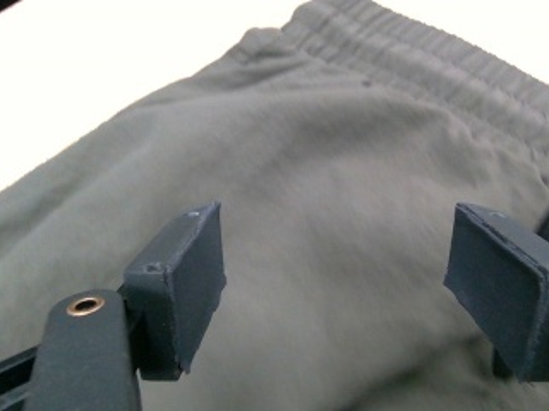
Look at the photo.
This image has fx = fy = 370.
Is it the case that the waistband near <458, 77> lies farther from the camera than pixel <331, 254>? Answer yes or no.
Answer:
yes
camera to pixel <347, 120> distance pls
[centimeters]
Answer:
18 cm.
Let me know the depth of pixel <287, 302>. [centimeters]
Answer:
14 cm or so.
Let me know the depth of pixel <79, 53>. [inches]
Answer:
It's 10 in away.
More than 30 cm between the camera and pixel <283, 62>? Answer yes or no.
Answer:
no
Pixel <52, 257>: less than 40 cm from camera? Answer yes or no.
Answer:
yes
